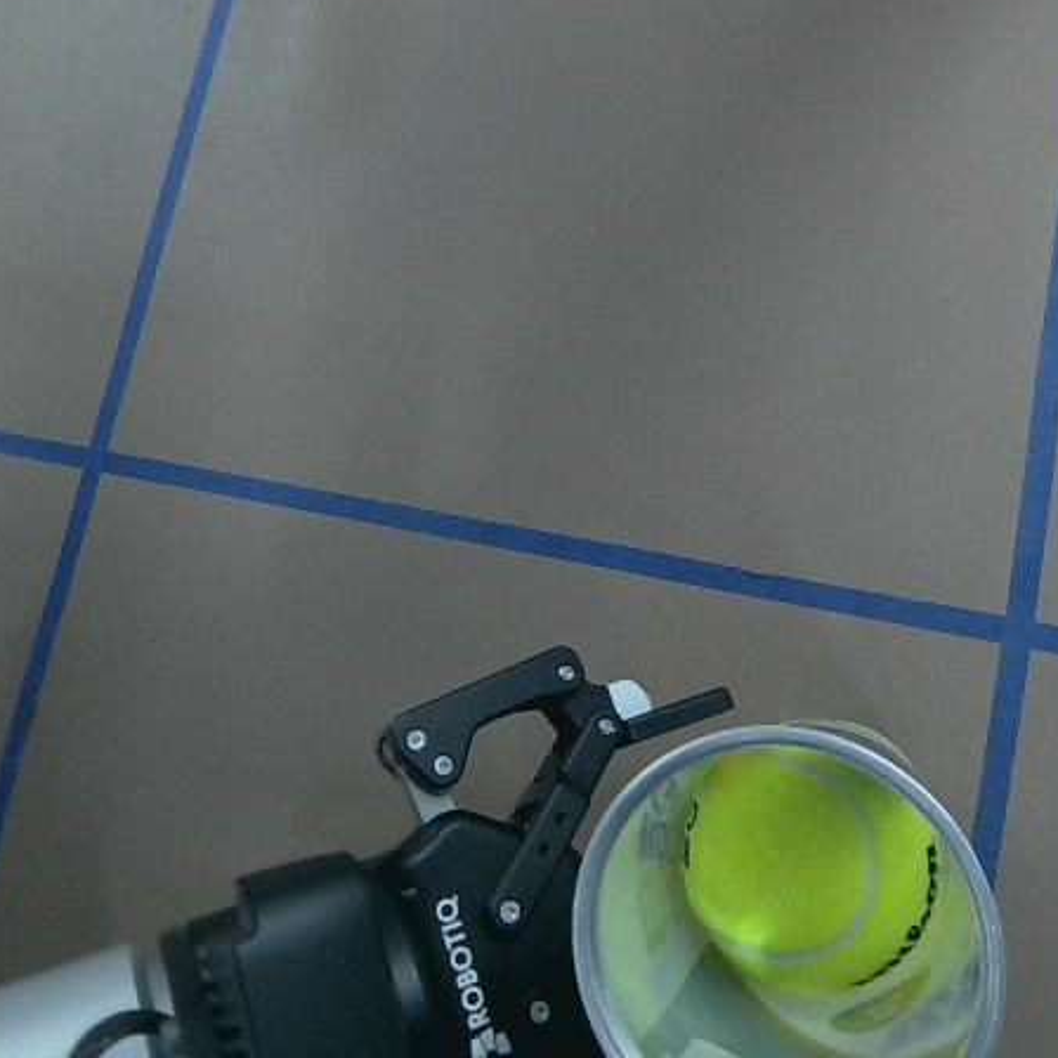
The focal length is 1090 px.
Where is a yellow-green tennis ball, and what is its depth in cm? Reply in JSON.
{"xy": [808, 858], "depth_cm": 28.1}
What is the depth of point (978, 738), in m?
0.39
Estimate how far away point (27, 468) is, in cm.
50.6
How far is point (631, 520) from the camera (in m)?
0.43
